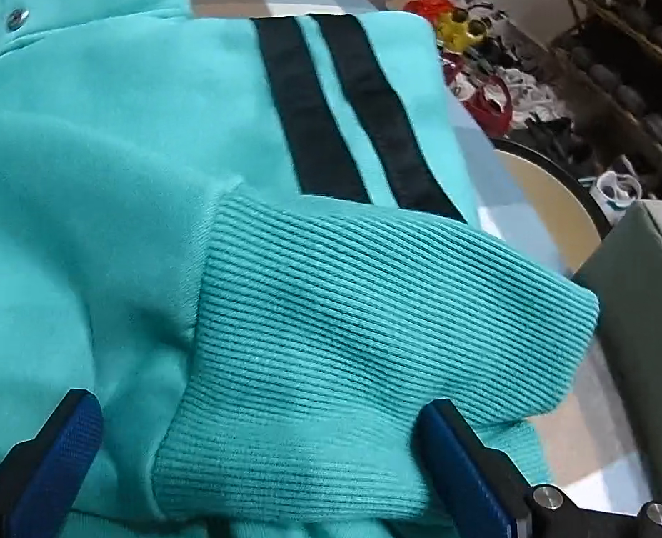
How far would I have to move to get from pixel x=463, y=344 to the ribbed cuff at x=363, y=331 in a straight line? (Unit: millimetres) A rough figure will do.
28 millimeters

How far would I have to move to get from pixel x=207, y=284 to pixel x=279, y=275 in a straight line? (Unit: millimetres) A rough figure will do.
17 millimeters

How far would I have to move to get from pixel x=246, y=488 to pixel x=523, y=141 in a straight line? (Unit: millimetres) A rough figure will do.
1145 millimeters

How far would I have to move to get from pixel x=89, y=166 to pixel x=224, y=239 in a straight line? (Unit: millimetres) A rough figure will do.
48 millimeters

